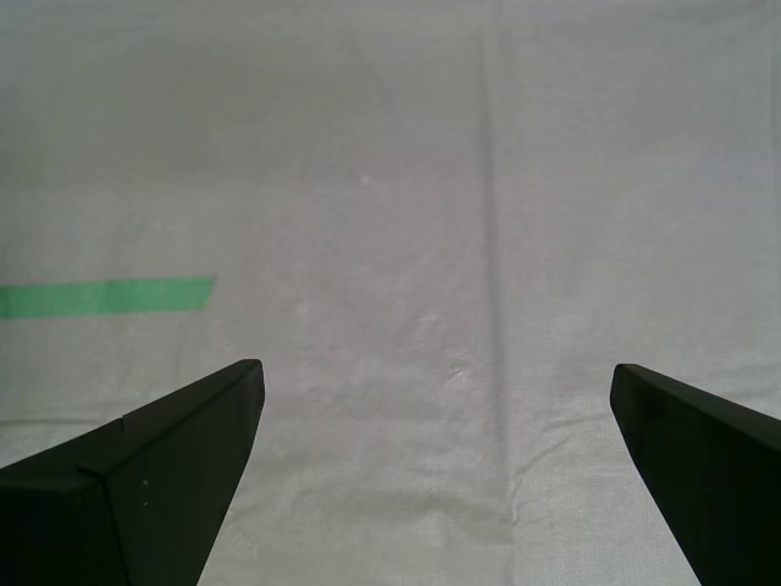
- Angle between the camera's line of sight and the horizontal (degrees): 89°
